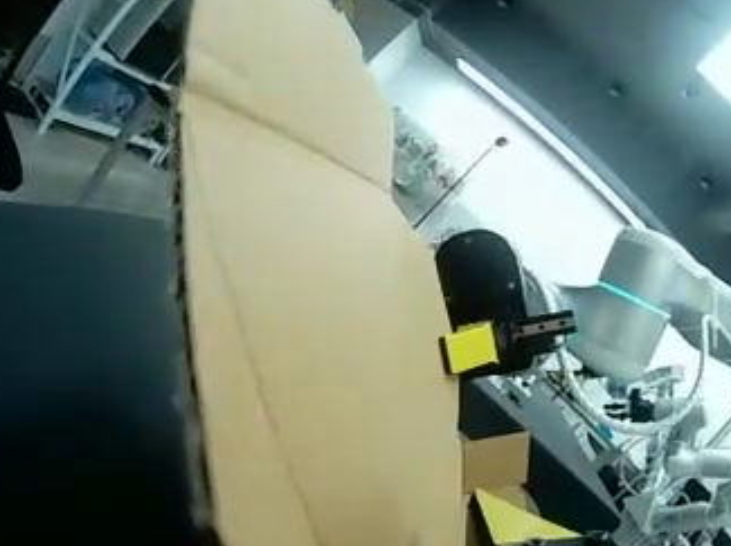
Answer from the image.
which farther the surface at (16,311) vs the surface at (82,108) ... the surface at (82,108)
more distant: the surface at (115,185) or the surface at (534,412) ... the surface at (115,185)
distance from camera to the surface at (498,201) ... 4.71 m
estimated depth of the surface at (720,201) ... 3.52 m
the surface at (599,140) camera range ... 4.18 m
